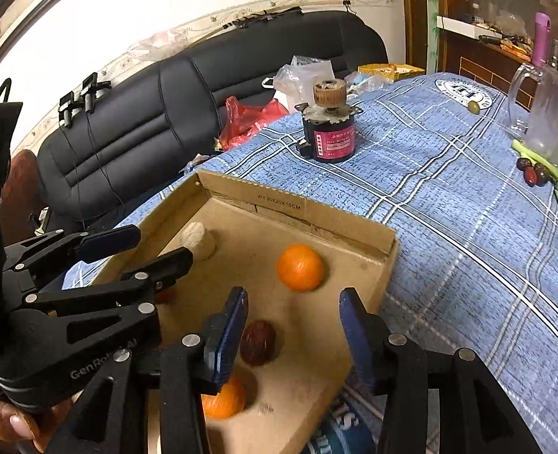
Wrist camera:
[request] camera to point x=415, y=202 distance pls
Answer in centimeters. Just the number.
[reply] 20.9
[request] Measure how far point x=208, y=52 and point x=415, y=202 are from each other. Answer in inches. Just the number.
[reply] 39.3
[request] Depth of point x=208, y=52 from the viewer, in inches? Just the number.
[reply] 31.3
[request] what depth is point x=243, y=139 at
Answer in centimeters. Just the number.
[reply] 67.0
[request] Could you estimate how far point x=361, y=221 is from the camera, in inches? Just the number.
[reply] 6.5
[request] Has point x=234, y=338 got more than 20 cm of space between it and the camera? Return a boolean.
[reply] False
